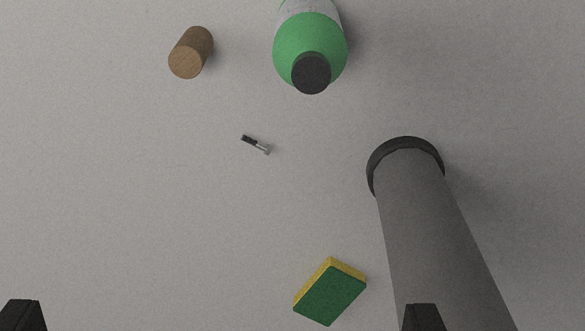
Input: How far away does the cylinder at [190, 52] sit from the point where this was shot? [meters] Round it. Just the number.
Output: 0.47
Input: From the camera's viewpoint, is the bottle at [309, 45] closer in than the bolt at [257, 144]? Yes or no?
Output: Yes.
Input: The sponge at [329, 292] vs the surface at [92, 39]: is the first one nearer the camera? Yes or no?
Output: No.
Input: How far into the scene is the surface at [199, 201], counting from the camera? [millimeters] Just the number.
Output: 637
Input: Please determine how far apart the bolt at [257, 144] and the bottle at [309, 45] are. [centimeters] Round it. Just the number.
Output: 21
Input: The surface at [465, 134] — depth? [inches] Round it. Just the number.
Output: 23
